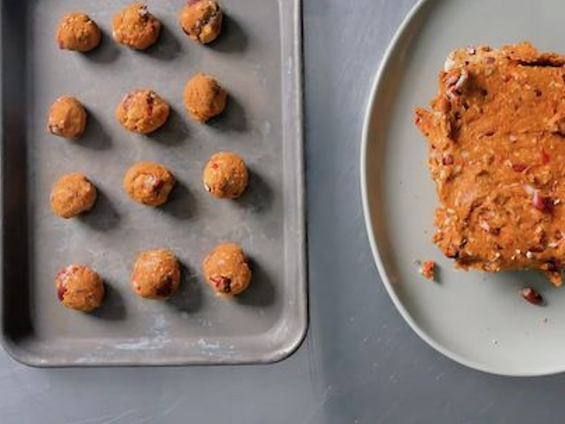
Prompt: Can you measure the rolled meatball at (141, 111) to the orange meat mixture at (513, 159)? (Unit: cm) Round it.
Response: roughly 28 cm

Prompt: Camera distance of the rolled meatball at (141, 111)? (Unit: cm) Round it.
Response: The depth is 103 cm.

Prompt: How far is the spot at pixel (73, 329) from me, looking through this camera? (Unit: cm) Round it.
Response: 106 cm, roughly.

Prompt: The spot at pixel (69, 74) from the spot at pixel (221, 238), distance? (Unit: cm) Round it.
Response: I get 17 cm.

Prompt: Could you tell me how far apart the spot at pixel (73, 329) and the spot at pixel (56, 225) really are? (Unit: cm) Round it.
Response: The distance is about 8 cm.

